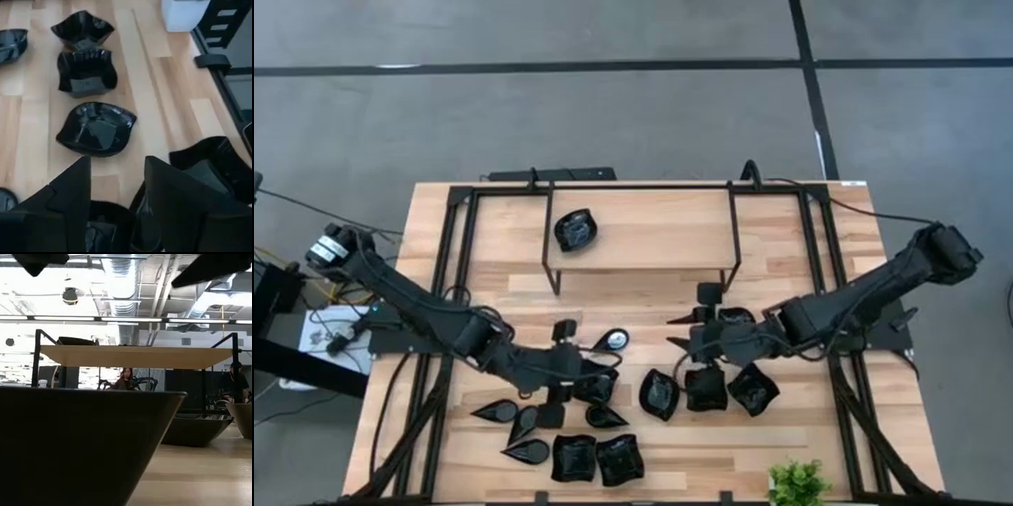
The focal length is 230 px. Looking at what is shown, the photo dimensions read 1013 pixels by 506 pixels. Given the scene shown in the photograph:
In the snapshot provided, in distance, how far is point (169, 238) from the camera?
0.082 meters

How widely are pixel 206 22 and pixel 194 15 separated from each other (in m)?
0.252

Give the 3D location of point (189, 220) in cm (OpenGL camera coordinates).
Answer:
(1.8, -2.7, -6.8)

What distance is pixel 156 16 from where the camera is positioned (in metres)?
0.491

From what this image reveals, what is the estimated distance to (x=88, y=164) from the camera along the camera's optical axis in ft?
0.312

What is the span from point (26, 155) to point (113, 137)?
0.401 ft

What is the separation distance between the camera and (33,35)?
42.6cm

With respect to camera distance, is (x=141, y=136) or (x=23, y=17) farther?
(x=23, y=17)

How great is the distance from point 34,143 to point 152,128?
173 millimetres

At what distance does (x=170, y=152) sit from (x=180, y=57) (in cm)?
20.6

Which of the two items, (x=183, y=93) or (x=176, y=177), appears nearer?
(x=176, y=177)

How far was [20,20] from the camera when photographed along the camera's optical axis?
17.61 inches

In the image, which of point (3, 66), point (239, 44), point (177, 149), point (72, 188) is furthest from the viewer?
point (239, 44)

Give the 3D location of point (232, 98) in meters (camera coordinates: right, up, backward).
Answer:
(0.169, 0.044, -0.387)

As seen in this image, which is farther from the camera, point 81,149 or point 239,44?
point 239,44

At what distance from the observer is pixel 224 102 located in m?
0.380

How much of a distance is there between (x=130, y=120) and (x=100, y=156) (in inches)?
2.44

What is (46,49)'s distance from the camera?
0.409 meters

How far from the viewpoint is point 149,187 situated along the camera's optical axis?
100 mm

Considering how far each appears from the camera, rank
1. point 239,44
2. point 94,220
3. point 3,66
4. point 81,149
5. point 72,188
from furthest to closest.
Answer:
point 239,44, point 3,66, point 81,149, point 94,220, point 72,188

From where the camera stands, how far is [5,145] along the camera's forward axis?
0.299 meters

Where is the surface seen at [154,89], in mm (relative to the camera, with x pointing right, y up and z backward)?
(45, 60, -381)

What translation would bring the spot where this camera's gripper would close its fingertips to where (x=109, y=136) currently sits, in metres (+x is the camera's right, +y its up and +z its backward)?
(-0.019, 0.007, -0.190)

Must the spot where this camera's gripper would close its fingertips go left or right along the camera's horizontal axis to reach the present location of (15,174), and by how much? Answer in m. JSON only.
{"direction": "left", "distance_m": 0.142}

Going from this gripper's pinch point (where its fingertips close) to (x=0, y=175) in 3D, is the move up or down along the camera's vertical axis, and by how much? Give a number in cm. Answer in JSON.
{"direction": "down", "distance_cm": 4.4}

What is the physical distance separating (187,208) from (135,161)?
24.3 cm

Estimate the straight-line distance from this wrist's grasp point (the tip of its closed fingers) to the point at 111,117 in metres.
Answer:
0.198
